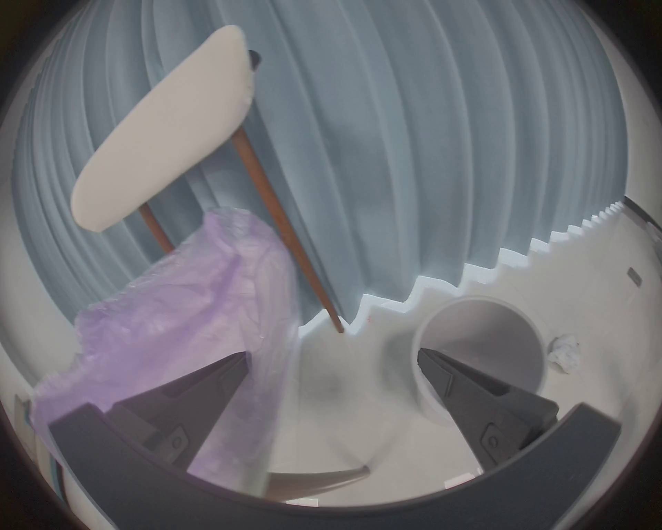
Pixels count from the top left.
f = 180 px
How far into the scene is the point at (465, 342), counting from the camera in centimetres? 34.0 cm
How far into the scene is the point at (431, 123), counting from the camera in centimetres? 32.0 cm
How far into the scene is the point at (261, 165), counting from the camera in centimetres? 29.0 cm
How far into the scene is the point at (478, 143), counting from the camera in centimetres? 34.9 cm
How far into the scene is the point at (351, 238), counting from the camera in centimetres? 53.5 cm
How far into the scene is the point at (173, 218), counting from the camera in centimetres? 39.6 cm
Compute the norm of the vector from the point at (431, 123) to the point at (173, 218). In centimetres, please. 72.3 cm
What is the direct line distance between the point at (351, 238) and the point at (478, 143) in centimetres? 47.6 cm
